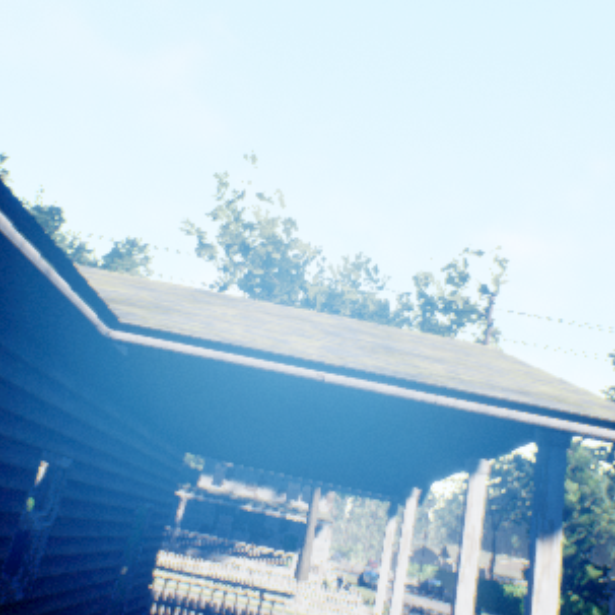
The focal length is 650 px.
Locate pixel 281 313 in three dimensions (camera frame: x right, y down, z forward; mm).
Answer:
(-364, 93, 9340)

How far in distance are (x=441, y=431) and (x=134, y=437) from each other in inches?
237

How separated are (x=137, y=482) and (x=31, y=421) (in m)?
4.97

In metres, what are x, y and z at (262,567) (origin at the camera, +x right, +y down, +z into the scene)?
(-2.86, 17.09, 43.34)

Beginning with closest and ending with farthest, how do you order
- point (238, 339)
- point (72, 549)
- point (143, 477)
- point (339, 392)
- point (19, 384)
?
point (238, 339) < point (339, 392) < point (19, 384) < point (72, 549) < point (143, 477)

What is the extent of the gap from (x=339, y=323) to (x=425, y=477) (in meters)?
3.09

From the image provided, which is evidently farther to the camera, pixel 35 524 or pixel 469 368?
pixel 35 524

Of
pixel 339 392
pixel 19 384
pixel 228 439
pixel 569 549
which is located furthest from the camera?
pixel 569 549

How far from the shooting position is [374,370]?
500 centimetres

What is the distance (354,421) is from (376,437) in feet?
2.77

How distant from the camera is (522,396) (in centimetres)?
513

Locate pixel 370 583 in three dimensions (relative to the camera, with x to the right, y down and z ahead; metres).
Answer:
(5.70, 24.61, 58.54)

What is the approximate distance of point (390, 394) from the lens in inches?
196

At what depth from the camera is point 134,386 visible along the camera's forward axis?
7.89m

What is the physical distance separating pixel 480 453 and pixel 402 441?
89 cm

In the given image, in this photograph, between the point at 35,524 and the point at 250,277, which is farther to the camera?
the point at 250,277

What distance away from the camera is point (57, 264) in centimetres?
391

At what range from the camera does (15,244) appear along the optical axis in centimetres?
348

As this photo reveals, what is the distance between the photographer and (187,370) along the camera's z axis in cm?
633

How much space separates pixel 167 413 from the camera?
952 centimetres

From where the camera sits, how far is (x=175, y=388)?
7.44 meters

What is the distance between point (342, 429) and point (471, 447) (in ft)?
5.00

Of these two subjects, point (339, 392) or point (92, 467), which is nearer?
point (339, 392)
